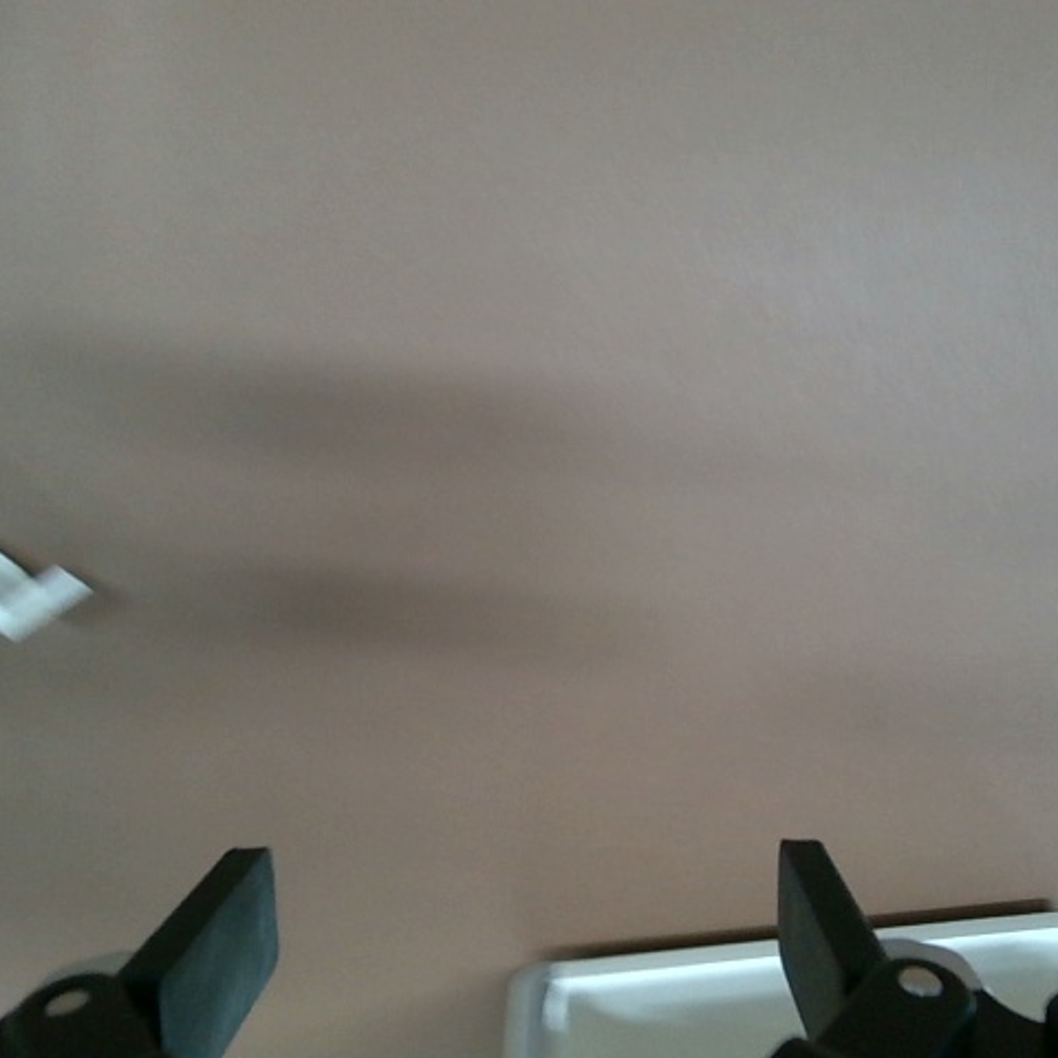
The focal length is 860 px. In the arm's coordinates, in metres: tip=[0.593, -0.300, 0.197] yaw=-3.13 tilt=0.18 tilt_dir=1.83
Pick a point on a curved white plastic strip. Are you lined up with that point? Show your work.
Curved white plastic strip: at (12, 600)
Where the gripper would land: (536, 561)
Gap right in the picture: about -0.210 m
Gap up in the picture: about -0.004 m
Picture right, in the arm's axes = (cos(yaw), sin(yaw)) = (cos(-3.13), sin(-3.13)) = (-1.000, -0.012)
Picture up, in the arm's axes = (-sin(yaw), cos(yaw)) = (0.012, -1.000)
Move = gap right * picture right + gap up * picture up = -0.210 * (-1.000, -0.012) + (-0.004) * (0.012, -1.000) = (0.210, 0.007) m
Target = tip + move = (0.593, -0.300) + (0.210, 0.007) = (0.803, -0.293) m
Length of the move = sqrt(0.210^2 + 0.007^2) = 0.210 m
Lined up (within 0.02 m)? 0.210 >= 0.02, so no
